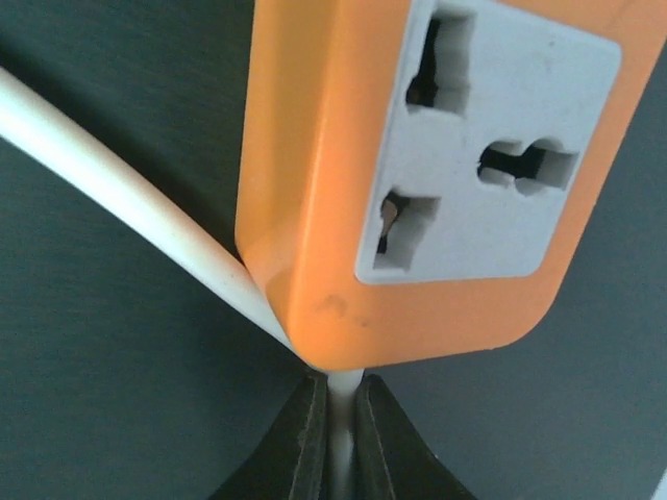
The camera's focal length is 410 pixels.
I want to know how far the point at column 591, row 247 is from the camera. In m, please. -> Somewhere near 0.125 meters.
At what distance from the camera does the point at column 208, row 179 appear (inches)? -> 2.8 inches.
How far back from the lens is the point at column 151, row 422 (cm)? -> Depth: 8.5 centimeters.
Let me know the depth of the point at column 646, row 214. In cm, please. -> Around 13.0 centimeters.
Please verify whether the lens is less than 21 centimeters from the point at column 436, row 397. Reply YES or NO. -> YES
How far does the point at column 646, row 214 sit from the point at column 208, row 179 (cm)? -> About 13.7 centimeters, straight-line.
